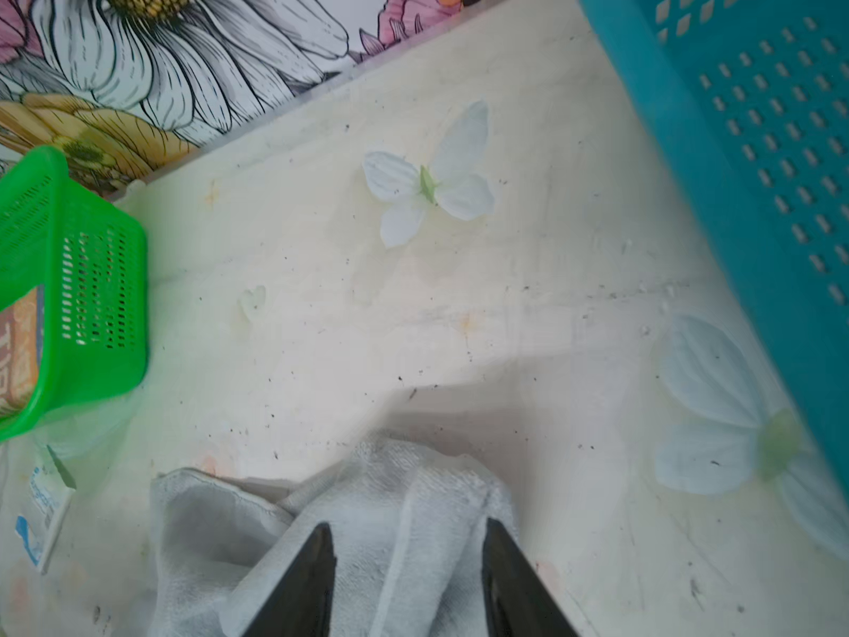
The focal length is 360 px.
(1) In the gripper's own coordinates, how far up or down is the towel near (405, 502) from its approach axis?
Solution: 6.6 centimeters down
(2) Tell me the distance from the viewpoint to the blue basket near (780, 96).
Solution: 17.6 centimeters
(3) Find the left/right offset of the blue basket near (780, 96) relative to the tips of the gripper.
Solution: 18.6 centimeters right
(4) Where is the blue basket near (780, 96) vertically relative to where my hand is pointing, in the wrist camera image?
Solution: 10.7 centimeters up
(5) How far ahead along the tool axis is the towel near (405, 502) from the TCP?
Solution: 6.6 centimeters
